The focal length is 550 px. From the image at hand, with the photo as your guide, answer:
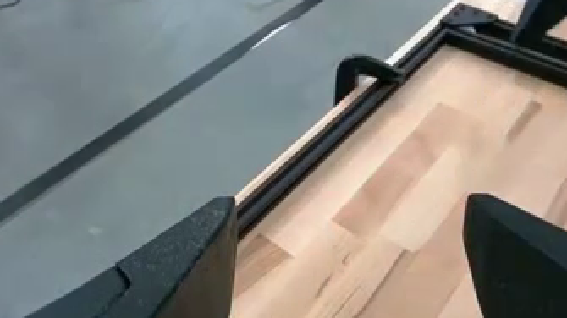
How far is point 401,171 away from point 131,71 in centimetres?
183.7

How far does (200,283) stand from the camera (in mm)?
82

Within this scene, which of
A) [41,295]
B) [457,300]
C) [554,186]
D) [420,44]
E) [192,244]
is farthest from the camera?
[41,295]

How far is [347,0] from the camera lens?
8.253ft

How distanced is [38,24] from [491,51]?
2.342 m

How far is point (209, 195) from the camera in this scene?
1.718m

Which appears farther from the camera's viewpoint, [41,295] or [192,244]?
[41,295]

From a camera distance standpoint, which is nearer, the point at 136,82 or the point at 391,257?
the point at 391,257

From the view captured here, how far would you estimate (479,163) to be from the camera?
22.69 inches

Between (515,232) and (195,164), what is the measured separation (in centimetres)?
176.5

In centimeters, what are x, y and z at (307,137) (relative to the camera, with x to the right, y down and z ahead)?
(2.6, -2.4, 60.1)

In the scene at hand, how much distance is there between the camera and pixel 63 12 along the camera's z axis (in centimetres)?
257.9

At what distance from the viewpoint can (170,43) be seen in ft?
7.726

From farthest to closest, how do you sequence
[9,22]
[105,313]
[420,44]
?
[9,22]
[420,44]
[105,313]

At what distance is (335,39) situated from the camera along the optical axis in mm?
2289

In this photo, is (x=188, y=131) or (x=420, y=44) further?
(x=188, y=131)

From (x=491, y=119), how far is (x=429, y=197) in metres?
0.148

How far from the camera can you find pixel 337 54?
2.207m

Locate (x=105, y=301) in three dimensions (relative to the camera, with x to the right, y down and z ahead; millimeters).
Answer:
(-21, 17, 66)

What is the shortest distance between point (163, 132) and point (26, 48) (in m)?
0.909

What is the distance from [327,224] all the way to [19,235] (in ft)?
4.584

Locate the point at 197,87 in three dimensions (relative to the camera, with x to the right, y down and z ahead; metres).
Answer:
(-0.331, -0.281, 2.115)

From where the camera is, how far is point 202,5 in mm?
2553
